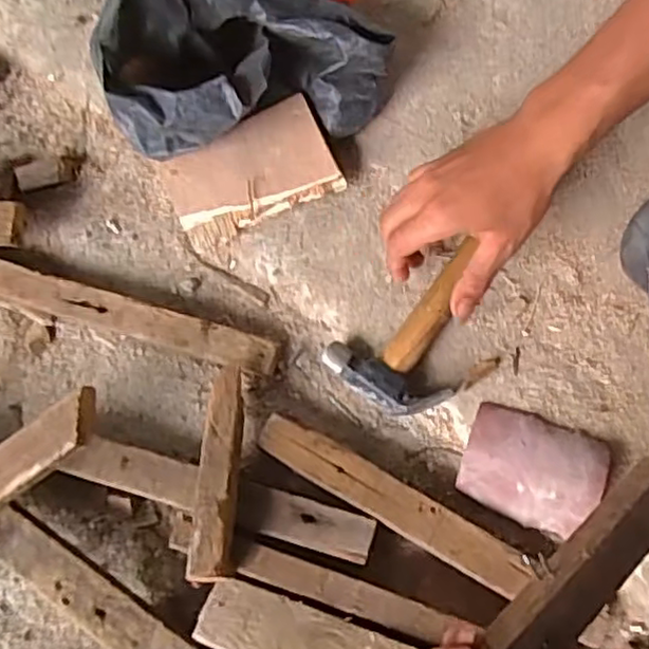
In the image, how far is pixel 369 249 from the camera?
53.6 centimetres

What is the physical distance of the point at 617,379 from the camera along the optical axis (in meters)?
0.48

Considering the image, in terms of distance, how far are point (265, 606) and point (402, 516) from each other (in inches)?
4.18

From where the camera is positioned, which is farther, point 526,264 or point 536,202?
point 526,264

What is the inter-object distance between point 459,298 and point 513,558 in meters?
0.18

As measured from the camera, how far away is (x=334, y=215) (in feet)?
1.79

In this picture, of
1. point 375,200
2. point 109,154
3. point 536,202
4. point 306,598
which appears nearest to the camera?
point 536,202

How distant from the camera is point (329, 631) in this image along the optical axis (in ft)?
1.51

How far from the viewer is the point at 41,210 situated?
59.2 centimetres

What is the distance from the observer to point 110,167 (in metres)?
0.60

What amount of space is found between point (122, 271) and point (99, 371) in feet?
0.27

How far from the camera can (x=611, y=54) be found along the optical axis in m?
0.39

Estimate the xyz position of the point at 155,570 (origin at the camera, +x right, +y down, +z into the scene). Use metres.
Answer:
(-0.116, 0.175, 0.521)

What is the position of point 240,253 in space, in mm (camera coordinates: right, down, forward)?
(-62, -56, 557)

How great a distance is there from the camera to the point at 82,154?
23.88 inches

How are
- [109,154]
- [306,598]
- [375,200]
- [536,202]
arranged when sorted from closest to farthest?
[536,202], [306,598], [375,200], [109,154]

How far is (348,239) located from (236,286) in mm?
96

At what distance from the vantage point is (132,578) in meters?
0.52

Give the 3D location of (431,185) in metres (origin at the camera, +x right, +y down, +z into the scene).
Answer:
(0.072, -0.092, 0.446)

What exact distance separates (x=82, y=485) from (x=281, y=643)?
19.0cm

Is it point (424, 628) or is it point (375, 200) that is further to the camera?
point (375, 200)

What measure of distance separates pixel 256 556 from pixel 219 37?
378 mm
